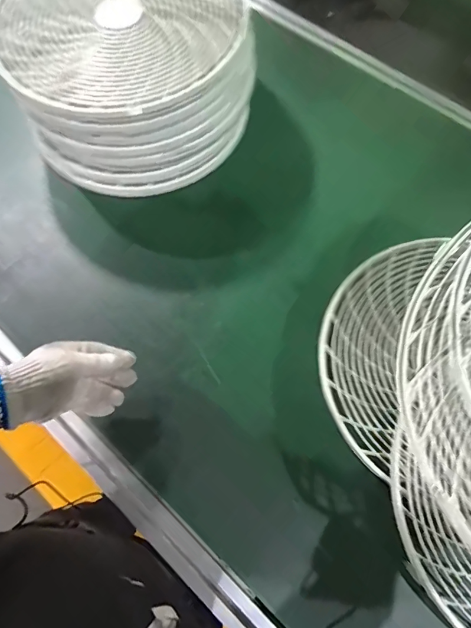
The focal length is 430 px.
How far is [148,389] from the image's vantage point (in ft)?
1.985

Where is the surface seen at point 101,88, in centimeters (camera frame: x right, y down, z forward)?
(-19.1, -32.3, 61.0)

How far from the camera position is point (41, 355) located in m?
0.473

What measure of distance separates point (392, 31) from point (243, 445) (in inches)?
89.75

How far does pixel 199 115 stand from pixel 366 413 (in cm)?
51.3

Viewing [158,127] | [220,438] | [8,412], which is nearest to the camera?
[8,412]

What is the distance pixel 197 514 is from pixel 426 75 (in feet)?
7.543

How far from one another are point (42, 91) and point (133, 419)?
0.488 m

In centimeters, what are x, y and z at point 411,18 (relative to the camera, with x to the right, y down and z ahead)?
(82.3, -138.5, 198.1)

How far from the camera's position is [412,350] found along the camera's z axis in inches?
16.81

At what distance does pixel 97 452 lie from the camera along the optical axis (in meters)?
0.564

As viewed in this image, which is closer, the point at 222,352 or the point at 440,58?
the point at 222,352

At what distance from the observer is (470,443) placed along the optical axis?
36.2cm

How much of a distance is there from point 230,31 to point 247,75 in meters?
0.067

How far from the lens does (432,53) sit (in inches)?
78.96

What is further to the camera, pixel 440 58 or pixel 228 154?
pixel 440 58

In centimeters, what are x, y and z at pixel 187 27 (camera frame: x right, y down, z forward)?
(-7.5, -44.5, 65.9)

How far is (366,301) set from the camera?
2.117 ft

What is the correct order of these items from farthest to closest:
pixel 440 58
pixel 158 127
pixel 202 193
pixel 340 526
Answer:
1. pixel 440 58
2. pixel 202 193
3. pixel 158 127
4. pixel 340 526

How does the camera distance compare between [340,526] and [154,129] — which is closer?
[340,526]

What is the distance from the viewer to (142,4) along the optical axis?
0.677 meters

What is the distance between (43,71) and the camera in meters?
0.638

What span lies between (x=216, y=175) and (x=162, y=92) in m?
0.184
